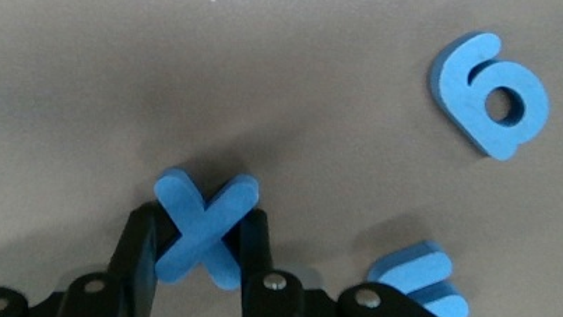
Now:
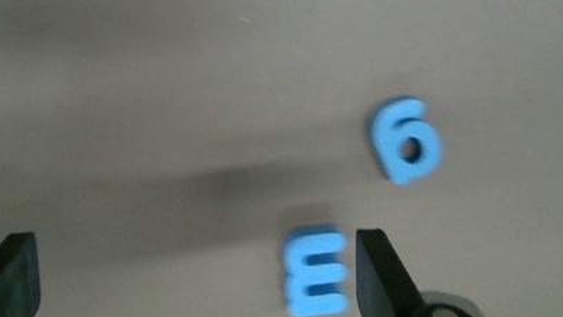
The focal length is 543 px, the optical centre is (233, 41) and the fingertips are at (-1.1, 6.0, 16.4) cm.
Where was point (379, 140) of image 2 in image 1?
[455, 104]
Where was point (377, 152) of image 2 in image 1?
[459, 123]
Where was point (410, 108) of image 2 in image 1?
[482, 47]
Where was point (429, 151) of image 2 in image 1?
[530, 101]
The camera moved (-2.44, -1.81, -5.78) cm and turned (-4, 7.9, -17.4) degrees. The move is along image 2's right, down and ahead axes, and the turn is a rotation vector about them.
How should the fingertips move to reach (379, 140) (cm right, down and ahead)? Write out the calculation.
Same point in image 1: (455, 104)
Lens distortion: small
With the camera's turn undone = (455, 104) rotated by (4, -7.9, 17.4) degrees = (350, 114)
Disparity in x = 350 - 379 = -29 px
Pixels from centre = 350 - 233 = 117 px
Depth = (focal length * move right - pixels from centre * move ahead) / disparity = (543 * (-2.44) - 117 * (-5.78)) / (-29) = (-1324.92 - (-676.26)) / (-29) = -648.66 / (-29) = 22.4 cm
Right of the camera = (x - centre x) * depth / focal length = (379 - 233) * 22.4 / 543 = 6.0 cm
Down from the camera = (y - centre y) * depth / focal length = (140 - 41) * 22.4 / 543 = 4.1 cm
From the fingertips = (right, down, depth) - fingertips = (6.0, 4.1, 22.4) - (-1.1, 6.0, 16.4) = (7.1, -1.9, 6.0) cm
Would the fingertips close on that exact spot? no
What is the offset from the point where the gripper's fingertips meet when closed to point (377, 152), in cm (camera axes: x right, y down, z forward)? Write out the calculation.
Same point in image 1: (459, 123)
Lens distortion: small
With the camera's turn undone = (459, 123) rotated by (4, -7.9, 17.4) degrees = (348, 132)
Disparity in x = 348 - 377 = -29 px
Pixels from centre = 348 - 233 = 115 px
Depth = (focal length * move right - pixels from centre * move ahead) / disparity = (543 * (-2.44) - 115 * (-5.78)) / (-29) = (-1324.92 - (-664.7)) / (-29) = -660.22 / (-29) = 22.8 cm
Right of the camera = (x - centre x) * depth / focal length = (377 - 233) * 22.8 / 543 = 6.0 cm
Down from the camera = (y - centre y) * depth / focal length = (152 - 41) * 22.8 / 543 = 4.7 cm
From the fingertips = (right, down, depth) - fingertips = (6.0, 4.7, 22.8) - (-1.1, 6.0, 16.4) = (7.1, -1.3, 6.4) cm
Would the fingertips close on that exact spot? no
